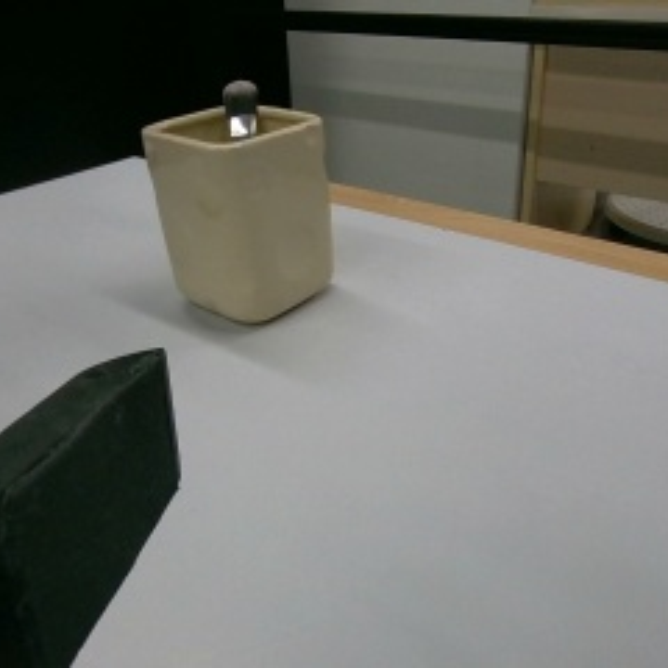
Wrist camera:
Prompt: the beige square cup, width
Use inches.
Response: approx. 3.8 inches

Prompt: The brush — depth? Use inches.
Response: approx. 13.7 inches

Prompt: How far off is the beige square cup from whoever took this picture? Use inches.
Response: approx. 12.1 inches

Prompt: Estimate the real-world distance between the beige square cup at pixel x=243, y=196 and the brush at pixel x=237, y=96. Use inches.
Response: approx. 3.2 inches

